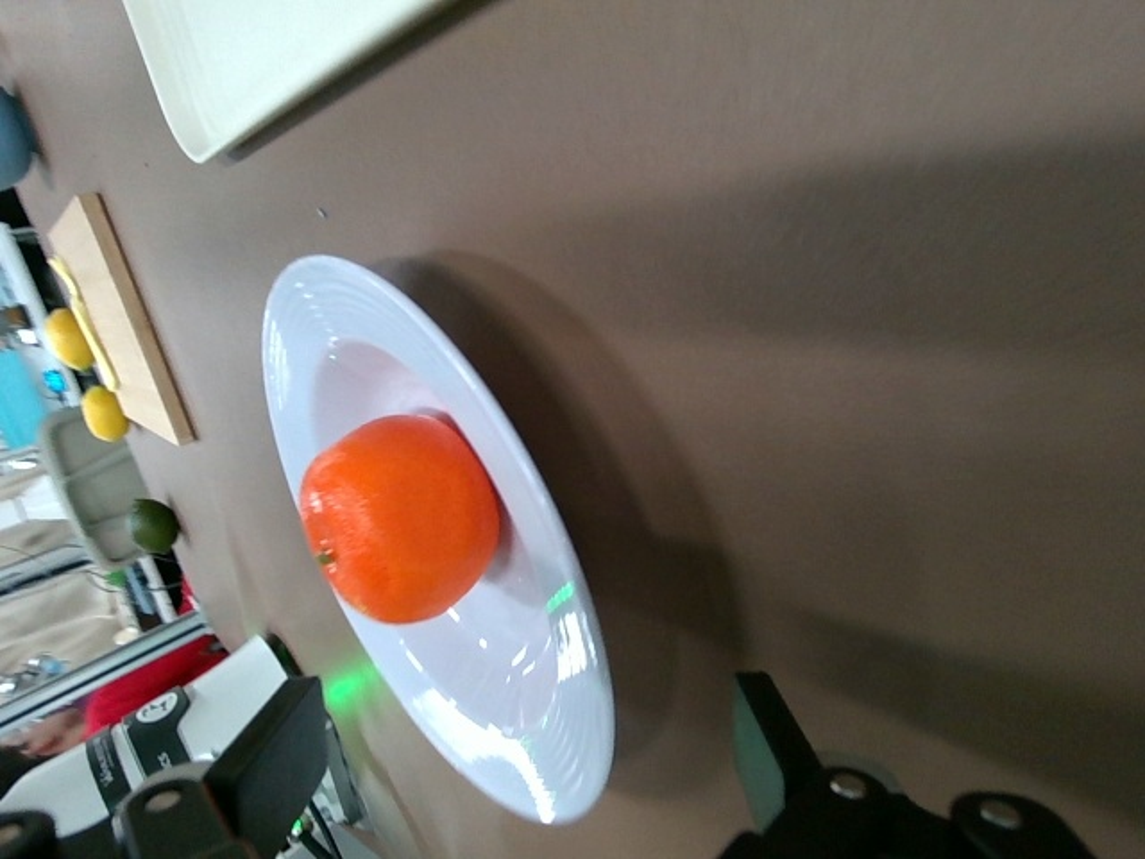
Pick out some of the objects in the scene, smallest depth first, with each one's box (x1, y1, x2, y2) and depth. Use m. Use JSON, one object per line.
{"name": "orange fruit", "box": [301, 415, 501, 623], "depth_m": 0.216}
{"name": "white oval plate", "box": [263, 256, 614, 823], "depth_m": 0.259}
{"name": "white tray", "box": [123, 0, 451, 163], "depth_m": 0.310}
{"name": "wooden cutting board", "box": [48, 193, 195, 444], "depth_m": 0.658}
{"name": "yellow lemon", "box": [45, 308, 95, 370], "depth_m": 0.934}
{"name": "yellow lemon", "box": [81, 387, 131, 442], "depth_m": 0.984}
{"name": "green avocado", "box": [127, 499, 181, 555], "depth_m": 1.026}

